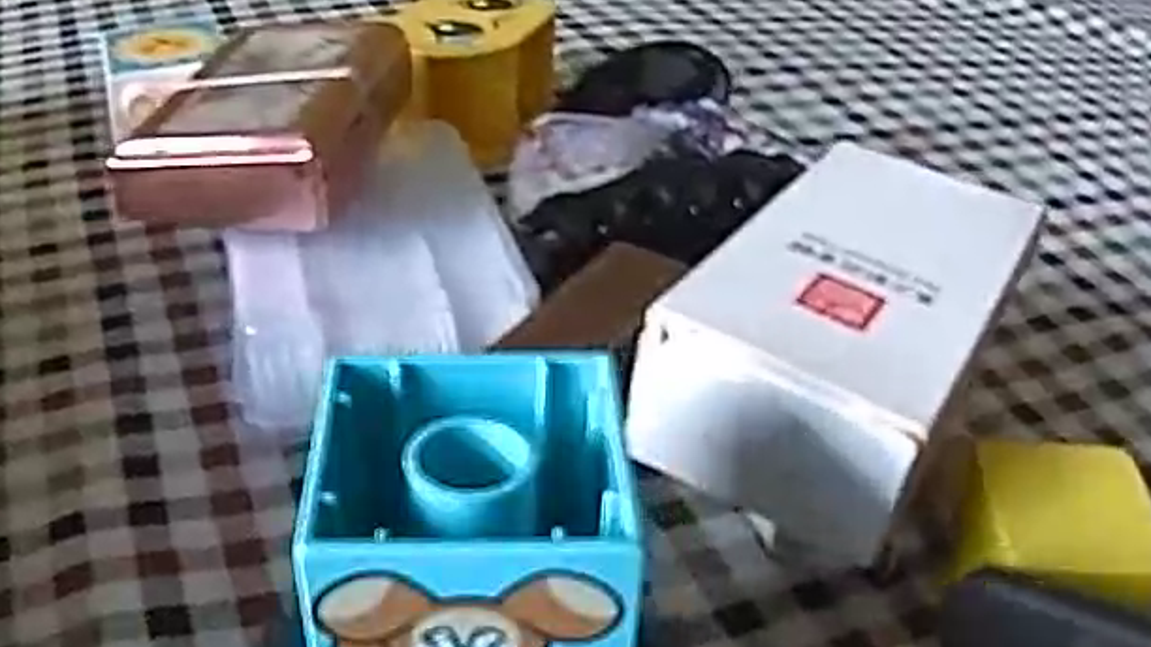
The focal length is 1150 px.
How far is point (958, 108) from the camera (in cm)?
31.3
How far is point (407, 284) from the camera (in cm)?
21.6
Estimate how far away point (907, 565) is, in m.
0.179
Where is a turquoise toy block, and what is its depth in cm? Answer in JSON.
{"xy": [465, 540], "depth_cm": 11.1}
